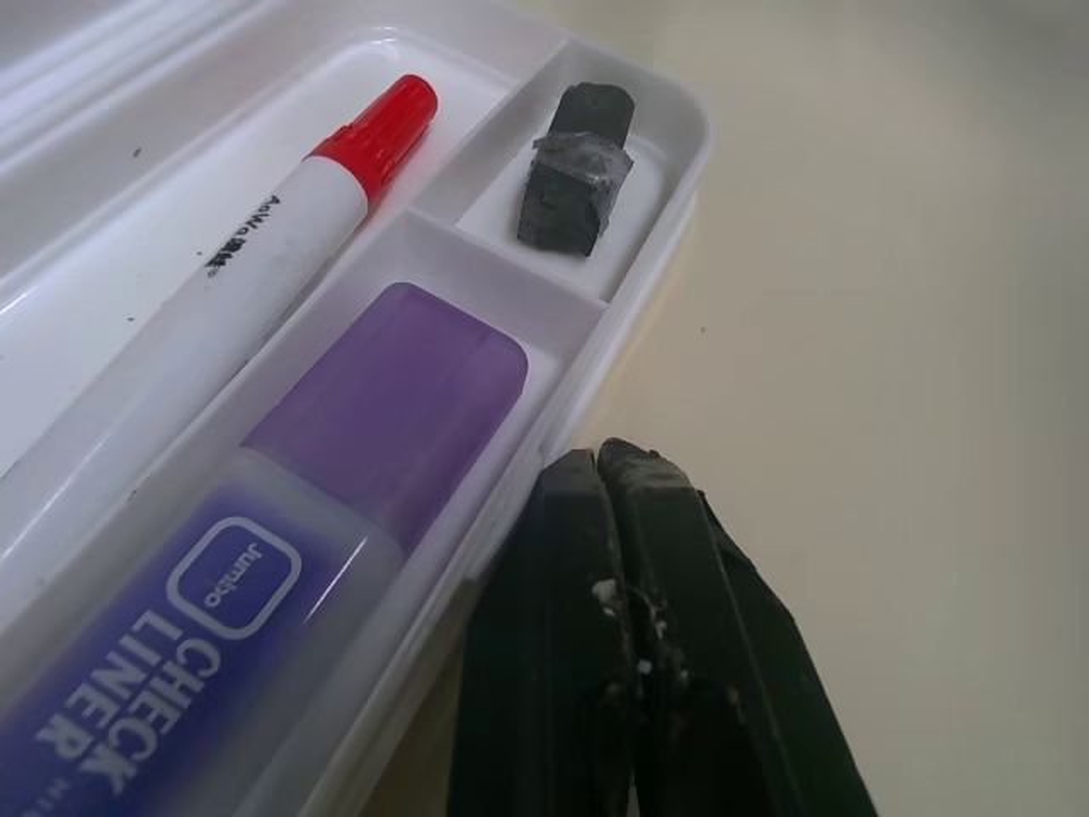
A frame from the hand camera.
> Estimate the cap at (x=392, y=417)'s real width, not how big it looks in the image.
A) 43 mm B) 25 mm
B
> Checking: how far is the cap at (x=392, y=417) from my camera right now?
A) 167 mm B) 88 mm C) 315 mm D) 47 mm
B
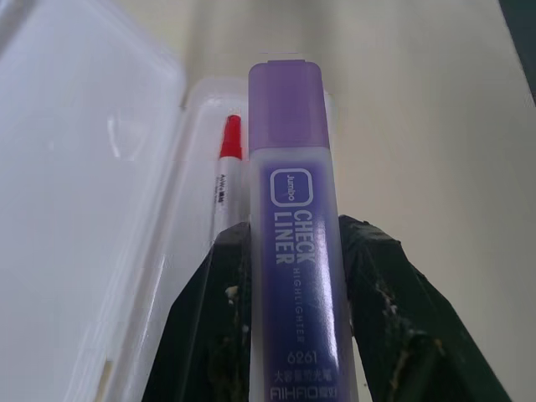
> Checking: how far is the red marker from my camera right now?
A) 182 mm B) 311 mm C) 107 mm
A
